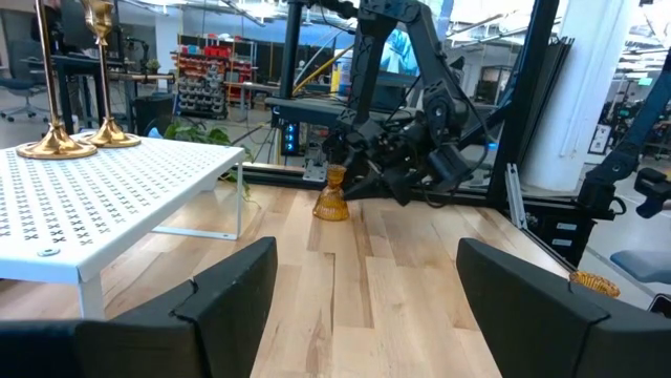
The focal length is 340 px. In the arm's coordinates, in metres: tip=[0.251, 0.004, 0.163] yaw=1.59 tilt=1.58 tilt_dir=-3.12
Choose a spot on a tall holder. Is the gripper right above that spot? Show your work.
Tall holder: pixel (57, 146)
Where the gripper would land: below the image
Error right in the image ≈ -0.331 m
Error up in the image ≈ 0.284 m
Image right, in the arm's axes = (cos(yaw), sin(yaw)) = (cos(1.59), sin(1.59)) = (-0.019, 1.000)
Image up, in the arm's axes = (-sin(yaw), cos(yaw)) = (-1.000, -0.019)
Move = error right × image right + error up × image up = -0.331 × (-0.019, 1.000) + 0.284 × (-1.000, -0.019) = (-0.278, -0.336) m
Goal = tip + move = (0.251, 0.004) + (-0.278, -0.336) = (-0.027, -0.332) m
Length of the move = √((-0.278)² + (-0.336)²) = 0.436 m
Lined up (within 0.02 m)? 0.436 ≥ 0.02, so no
